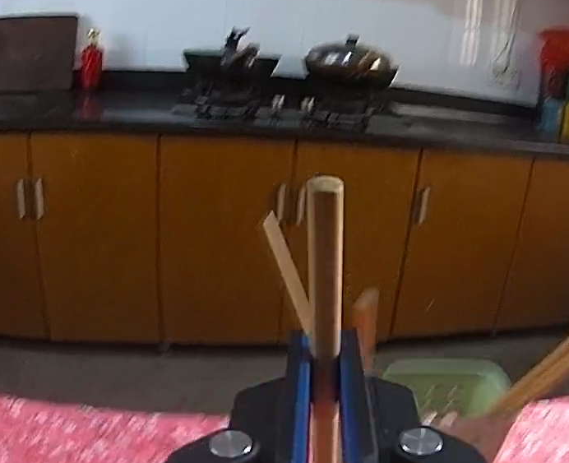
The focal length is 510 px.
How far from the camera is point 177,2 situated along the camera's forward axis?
1733mm

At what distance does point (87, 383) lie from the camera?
4.657 feet

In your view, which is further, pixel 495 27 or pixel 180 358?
pixel 495 27

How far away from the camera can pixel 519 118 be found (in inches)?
80.81

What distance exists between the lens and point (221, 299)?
1556 mm

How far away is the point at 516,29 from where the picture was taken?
193.6cm

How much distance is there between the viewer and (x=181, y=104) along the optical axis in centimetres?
156.2

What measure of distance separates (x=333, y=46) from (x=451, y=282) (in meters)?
0.891

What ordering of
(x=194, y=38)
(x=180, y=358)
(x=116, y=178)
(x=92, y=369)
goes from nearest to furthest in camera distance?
(x=116, y=178), (x=92, y=369), (x=180, y=358), (x=194, y=38)

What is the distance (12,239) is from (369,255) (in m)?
1.112

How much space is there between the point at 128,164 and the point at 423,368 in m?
1.172

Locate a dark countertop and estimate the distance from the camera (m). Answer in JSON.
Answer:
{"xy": [129, 109], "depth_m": 1.461}

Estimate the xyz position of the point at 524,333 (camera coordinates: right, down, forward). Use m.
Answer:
(0.964, 0.419, 1.858)

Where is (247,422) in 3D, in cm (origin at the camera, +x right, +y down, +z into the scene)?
(-0.7, 3.4, 8.7)

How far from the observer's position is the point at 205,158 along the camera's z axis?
4.546 feet

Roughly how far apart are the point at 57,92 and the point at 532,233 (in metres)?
1.785

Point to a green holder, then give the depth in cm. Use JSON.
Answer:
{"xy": [446, 377], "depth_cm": 35.5}

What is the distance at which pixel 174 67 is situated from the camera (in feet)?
5.968

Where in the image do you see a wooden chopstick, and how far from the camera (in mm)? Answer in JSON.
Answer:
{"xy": [324, 344], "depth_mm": 105}

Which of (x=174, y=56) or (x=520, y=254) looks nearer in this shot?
(x=520, y=254)
